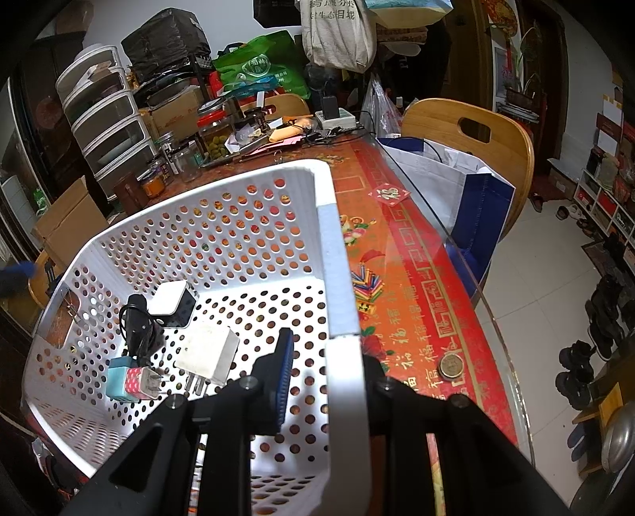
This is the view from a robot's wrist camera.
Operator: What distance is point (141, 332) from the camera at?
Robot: 19.9cm
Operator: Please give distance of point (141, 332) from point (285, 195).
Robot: 19.7cm
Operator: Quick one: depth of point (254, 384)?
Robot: 8.0cm
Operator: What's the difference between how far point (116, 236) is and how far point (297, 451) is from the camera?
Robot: 6.4cm
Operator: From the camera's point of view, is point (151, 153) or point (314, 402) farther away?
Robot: point (151, 153)
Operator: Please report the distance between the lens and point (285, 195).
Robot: 18.8cm
